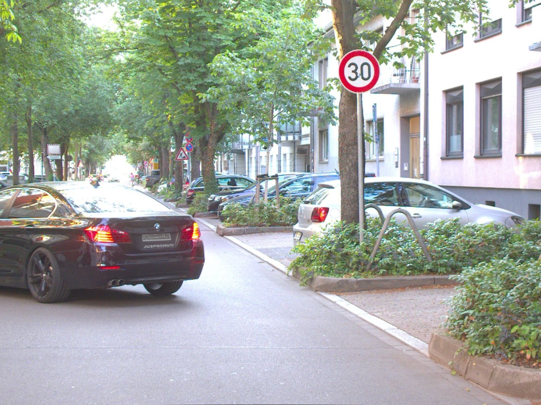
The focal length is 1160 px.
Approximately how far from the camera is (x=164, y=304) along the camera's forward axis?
13.5 m

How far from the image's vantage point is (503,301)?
858 cm

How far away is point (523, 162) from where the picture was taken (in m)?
27.4

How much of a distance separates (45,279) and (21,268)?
779mm

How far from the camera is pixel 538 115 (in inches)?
1052

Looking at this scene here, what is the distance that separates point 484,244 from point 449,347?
6712 mm

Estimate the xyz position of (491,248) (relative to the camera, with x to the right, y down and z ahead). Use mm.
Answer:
(3018, 632, 15881)

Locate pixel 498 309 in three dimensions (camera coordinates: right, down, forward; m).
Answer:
(1.76, 0.82, 8.99)

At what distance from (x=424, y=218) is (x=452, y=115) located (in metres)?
15.2

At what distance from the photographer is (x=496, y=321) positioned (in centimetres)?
876

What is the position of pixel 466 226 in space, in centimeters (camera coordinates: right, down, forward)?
(293, 36, 1732)

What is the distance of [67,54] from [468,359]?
35441mm

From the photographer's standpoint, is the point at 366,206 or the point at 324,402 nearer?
the point at 324,402

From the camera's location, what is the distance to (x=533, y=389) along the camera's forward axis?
782cm

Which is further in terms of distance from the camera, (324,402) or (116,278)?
(116,278)

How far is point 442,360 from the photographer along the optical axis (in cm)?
951

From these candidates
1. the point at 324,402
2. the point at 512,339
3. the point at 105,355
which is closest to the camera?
the point at 324,402

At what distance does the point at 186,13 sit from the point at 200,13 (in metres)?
1.50

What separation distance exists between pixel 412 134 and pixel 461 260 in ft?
76.7

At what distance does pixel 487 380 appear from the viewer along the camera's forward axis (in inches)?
332

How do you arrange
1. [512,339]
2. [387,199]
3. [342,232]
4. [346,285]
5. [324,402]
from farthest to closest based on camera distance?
[387,199], [342,232], [346,285], [512,339], [324,402]

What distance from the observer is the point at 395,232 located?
15.7m

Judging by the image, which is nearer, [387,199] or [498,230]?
[498,230]
